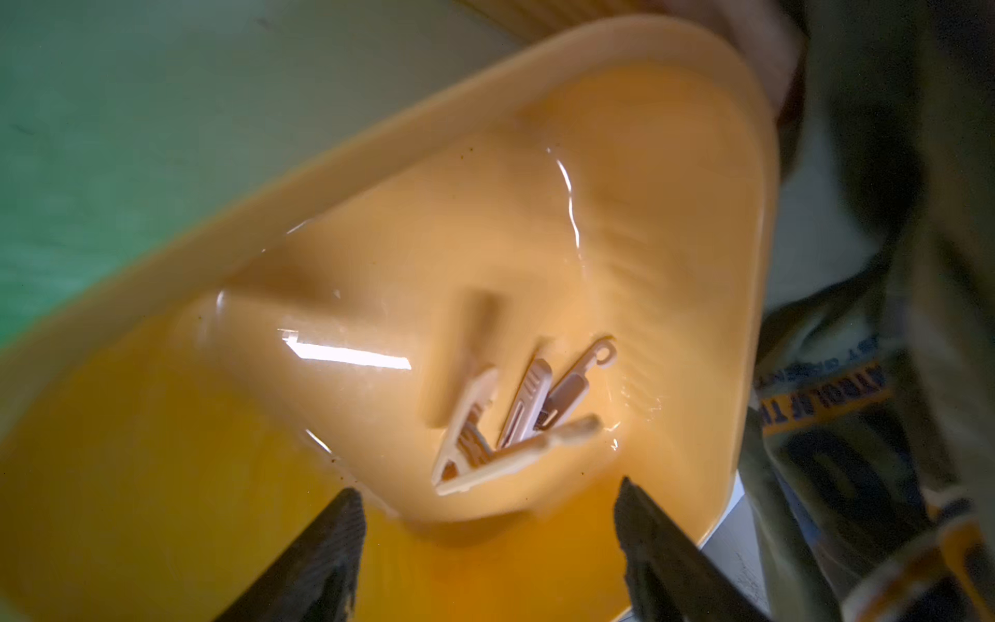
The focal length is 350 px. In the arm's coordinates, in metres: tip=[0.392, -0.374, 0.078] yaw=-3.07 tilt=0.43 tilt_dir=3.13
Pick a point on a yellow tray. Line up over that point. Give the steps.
Yellow tray: at (554, 208)
Spot straight below the gripper: (431, 371)
Offset right in the image: about 0.052 m
Offset up in the image: about 0.057 m
Image right, in the arm's axes = (cos(yaw), sin(yaw)) = (cos(-3.07), sin(-3.07)) = (-0.997, -0.072)
Image up, in the arm's axes = (-sin(yaw), cos(yaw)) = (0.072, -0.997)
Move = offset right * image right + offset up * image up = 0.052 * (-0.997, -0.072) + 0.057 * (0.072, -0.997) = (-0.048, -0.061) m
Goal = tip + move = (0.392, -0.374) + (-0.048, -0.061) = (0.344, -0.435) m
Length of the move = sqrt((-0.048)^2 + (-0.061)^2) = 0.078 m
Lined up to begin with (within 0.02 m)? 0.078 >= 0.02, so no
